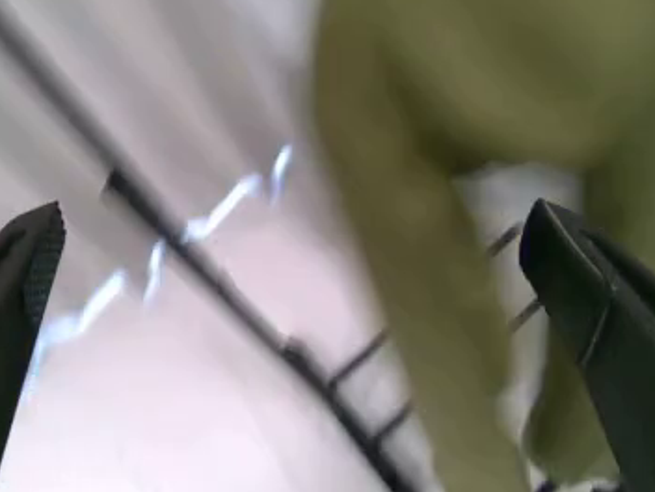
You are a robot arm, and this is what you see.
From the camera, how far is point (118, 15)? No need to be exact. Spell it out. one hundred fifteen centimetres
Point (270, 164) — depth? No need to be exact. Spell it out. one hundred sixty-one centimetres
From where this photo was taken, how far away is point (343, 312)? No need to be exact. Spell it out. one hundred thirty-one centimetres
